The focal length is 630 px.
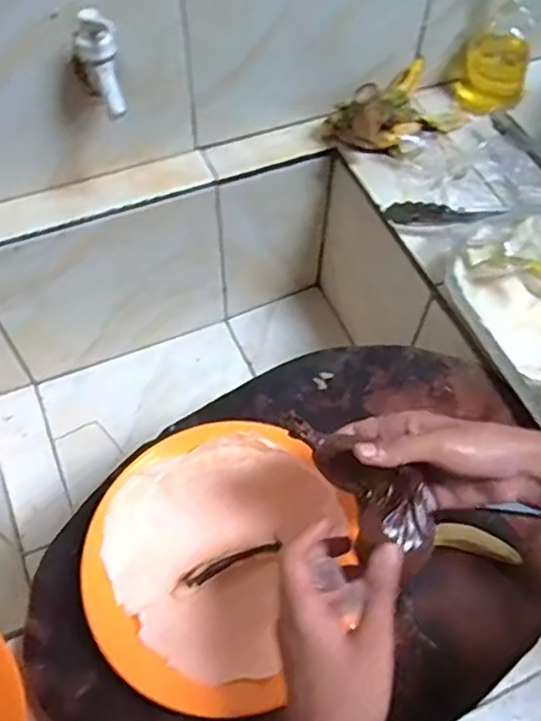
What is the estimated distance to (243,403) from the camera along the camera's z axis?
0.58 metres

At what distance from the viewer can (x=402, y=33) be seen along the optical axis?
74.9cm

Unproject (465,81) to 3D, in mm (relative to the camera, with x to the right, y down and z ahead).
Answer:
(254, -364, 822)

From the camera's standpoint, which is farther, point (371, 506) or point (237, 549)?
point (237, 549)

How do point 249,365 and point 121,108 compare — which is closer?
point 121,108

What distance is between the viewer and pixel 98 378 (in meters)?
0.92

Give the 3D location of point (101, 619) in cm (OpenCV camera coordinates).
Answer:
(-11.9, 18.3, 45.0)

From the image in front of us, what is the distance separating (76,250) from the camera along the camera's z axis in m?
0.75

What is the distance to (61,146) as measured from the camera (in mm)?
706

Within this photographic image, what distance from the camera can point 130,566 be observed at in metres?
0.48

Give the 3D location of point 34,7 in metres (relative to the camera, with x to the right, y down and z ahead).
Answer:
(-0.216, -0.324, 0.581)

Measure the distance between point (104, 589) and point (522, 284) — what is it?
490mm

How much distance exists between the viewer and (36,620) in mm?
472

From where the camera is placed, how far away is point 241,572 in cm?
48.5

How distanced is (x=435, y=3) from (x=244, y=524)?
0.63 meters

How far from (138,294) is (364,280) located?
0.986 ft

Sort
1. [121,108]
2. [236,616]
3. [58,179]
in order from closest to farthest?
[236,616] → [121,108] → [58,179]

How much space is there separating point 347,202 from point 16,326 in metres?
0.45

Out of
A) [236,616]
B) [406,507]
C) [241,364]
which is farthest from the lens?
[241,364]

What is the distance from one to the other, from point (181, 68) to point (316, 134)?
7.56 inches

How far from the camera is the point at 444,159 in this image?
760 millimetres

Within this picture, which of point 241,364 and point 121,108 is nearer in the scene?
point 121,108

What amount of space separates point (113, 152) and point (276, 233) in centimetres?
24.2
